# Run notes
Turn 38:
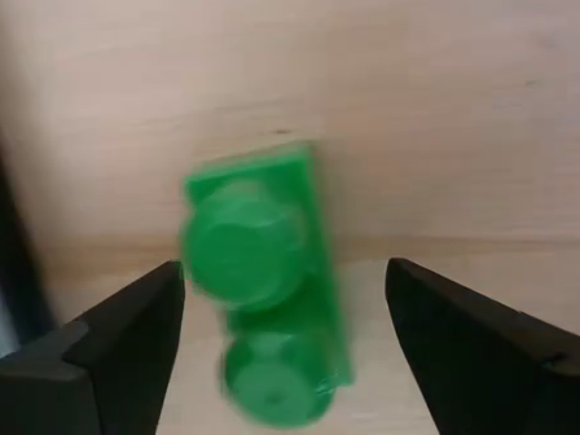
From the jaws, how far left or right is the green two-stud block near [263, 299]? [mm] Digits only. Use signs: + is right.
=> -6
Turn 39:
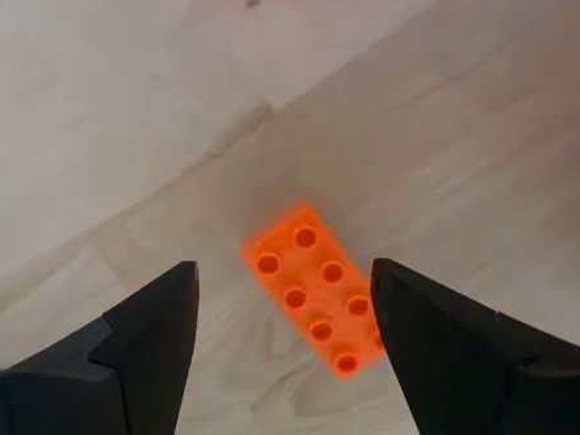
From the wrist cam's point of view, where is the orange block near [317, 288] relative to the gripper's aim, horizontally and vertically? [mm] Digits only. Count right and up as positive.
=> (+15, -24)
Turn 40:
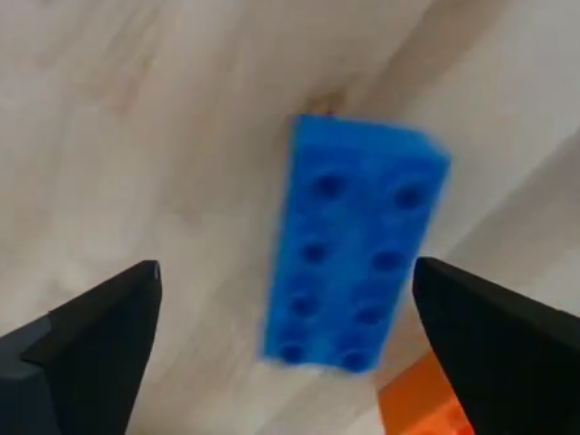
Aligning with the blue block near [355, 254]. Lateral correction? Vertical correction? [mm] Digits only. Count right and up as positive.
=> (+15, +12)
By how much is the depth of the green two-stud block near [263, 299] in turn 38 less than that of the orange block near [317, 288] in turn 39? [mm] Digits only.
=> 61
